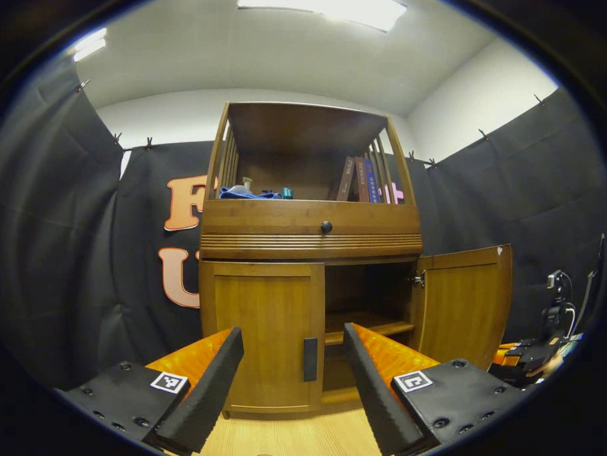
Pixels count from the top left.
Judging by depth only, is the spot at [129, 172] nearer to the viewer than the spot at [310, 229]? Yes or no?
Answer: No.
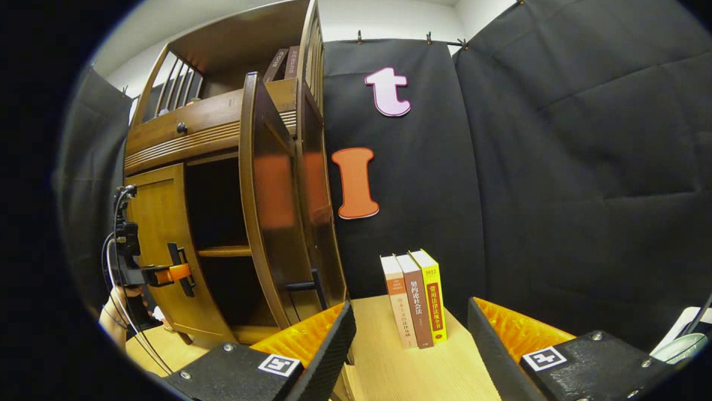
Judging by depth only, is the spot at [314, 162] nearer to the viewer than the spot at [391, 180]? Yes or no?
Answer: Yes.
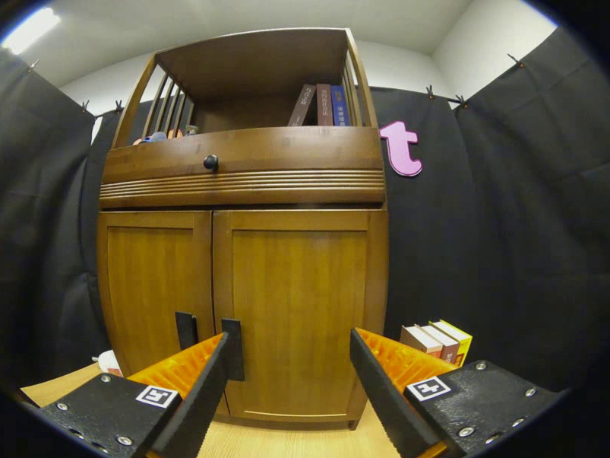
Judging by depth only, is the spot at [399, 71] nearer to the viewer than the spot at [398, 103]? Yes or no?
Answer: No.
